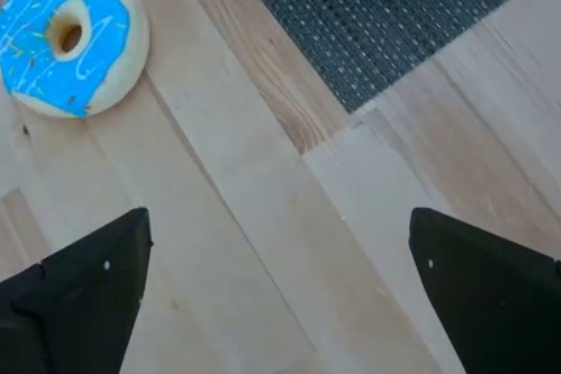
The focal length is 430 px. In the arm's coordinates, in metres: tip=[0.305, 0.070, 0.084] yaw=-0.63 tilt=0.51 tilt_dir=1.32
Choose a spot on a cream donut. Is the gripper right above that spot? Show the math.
Cream donut: pixel (72, 24)
Going straight down, the gripper lands at: (304, 213)
Offset right in the picture ≈ -0.118 m
Offset up in the picture ≈ 0.098 m
Picture right, in the arm's axes = (cos(yaw), sin(yaw)) = (cos(-0.63), sin(-0.63)) = (0.808, -0.589)
Picture up, in the arm's axes = (-sin(yaw), cos(yaw)) = (0.589, 0.808)
Move = offset right · picture right + offset up · picture up = -0.118 · (0.808, -0.589) + 0.098 · (0.589, 0.808) = (-0.038, 0.149) m
Goal = tip + move = (0.305, 0.070) + (-0.038, 0.149) = (0.267, 0.219) m
Length of the move = √((-0.038)² + 0.149²) = 0.154 m
Lined up (within 0.02 m)? 0.154 ≥ 0.02, so no
